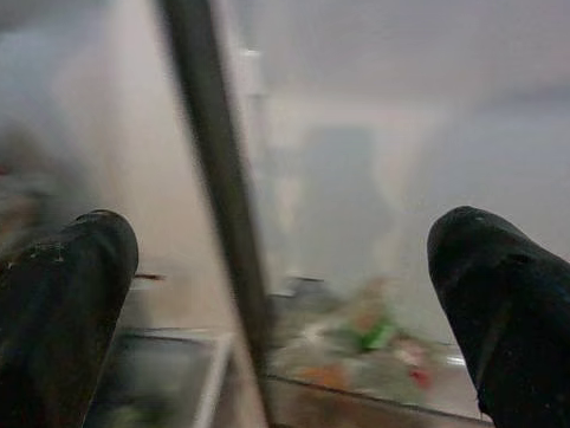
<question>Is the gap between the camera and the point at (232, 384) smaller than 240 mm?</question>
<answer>Nope.</answer>
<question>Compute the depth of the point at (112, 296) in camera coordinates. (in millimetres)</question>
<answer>84 mm.</answer>
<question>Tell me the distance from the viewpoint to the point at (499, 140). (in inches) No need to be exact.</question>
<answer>14 in.</answer>
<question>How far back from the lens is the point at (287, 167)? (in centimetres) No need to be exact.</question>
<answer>40 cm.</answer>
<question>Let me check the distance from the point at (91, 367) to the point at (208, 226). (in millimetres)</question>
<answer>403 mm.</answer>
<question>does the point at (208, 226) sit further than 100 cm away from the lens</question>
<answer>Nope.</answer>
